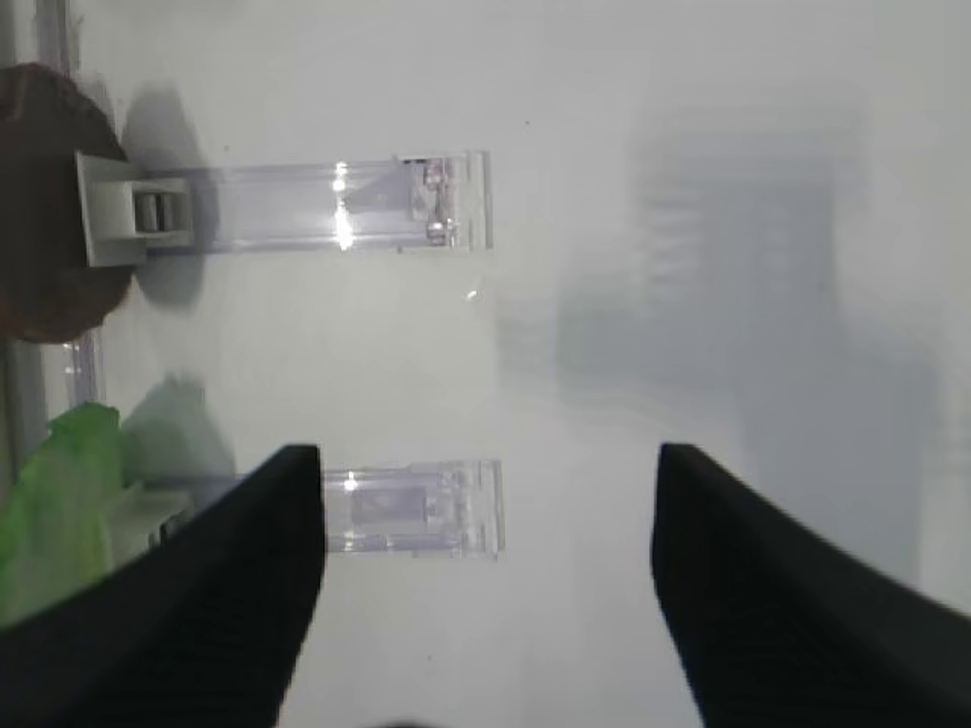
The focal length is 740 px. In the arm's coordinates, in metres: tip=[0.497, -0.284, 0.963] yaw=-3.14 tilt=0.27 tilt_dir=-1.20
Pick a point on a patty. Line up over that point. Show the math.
Patty: pixel (38, 196)
Where the gripper would land: (529, 349)
Error right in the image ~ -0.151 m
Error up in the image ~ 0.055 m
Image right, in the arm's axes = (cos(yaw), sin(yaw)) = (cos(-3.14), sin(-3.14)) = (-1.000, -0.002)
Image up, in the arm's axes = (-sin(yaw), cos(yaw)) = (0.002, -1.000)
Move = error right * image right + error up * image up = -0.151 * (-1.000, -0.002) + 0.055 * (0.002, -1.000) = (0.151, -0.055) m
Target = tip + move = (0.497, -0.284) + (0.151, -0.055) = (0.648, -0.339) m
Length of the move = sqrt(0.151**2 + (-0.055)**2) = 0.161 m
Lined up before the move (within 0.02 m)? 0.161 >= 0.02, so no
